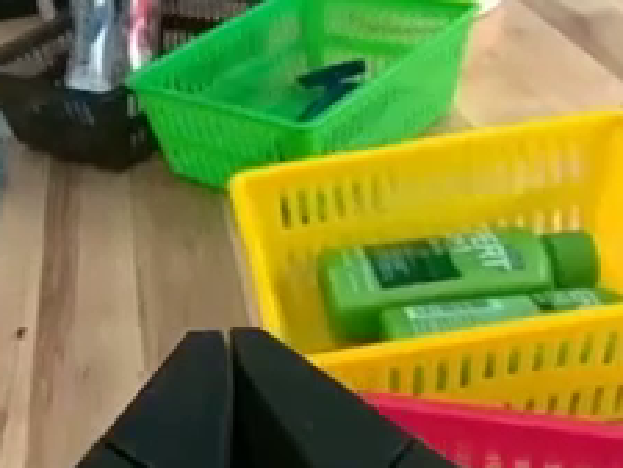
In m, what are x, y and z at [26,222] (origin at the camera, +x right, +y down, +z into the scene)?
(-0.143, -0.005, 0.436)

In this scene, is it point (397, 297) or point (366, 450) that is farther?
point (397, 297)

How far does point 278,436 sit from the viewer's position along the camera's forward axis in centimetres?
7.9

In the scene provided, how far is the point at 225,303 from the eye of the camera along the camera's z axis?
376 mm

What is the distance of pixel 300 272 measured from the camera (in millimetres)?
362

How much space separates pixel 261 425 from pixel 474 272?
26.0cm

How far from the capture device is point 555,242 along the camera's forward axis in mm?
352

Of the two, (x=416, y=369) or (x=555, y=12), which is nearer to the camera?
(x=416, y=369)

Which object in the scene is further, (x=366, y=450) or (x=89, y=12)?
(x=89, y=12)

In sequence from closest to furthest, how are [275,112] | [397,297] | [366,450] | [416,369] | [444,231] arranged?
[366,450] → [416,369] → [397,297] → [444,231] → [275,112]

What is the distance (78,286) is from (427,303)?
0.156m

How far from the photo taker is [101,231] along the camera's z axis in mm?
425

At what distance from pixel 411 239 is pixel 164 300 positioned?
4.13 inches

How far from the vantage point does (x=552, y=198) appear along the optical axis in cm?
37.8

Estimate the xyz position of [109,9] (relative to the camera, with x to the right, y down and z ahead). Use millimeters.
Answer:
(-122, -135, 524)

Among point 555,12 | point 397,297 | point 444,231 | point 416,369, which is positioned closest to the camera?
point 416,369

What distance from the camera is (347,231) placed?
364mm

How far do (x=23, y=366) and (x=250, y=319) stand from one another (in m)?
0.094

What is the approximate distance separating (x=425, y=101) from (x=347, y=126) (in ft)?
0.253

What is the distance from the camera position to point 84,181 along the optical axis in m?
0.466

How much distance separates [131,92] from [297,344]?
0.561ft

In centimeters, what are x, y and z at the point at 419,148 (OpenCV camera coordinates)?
(4.0, -3.3, 35.6)

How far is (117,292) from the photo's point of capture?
38.5 centimetres
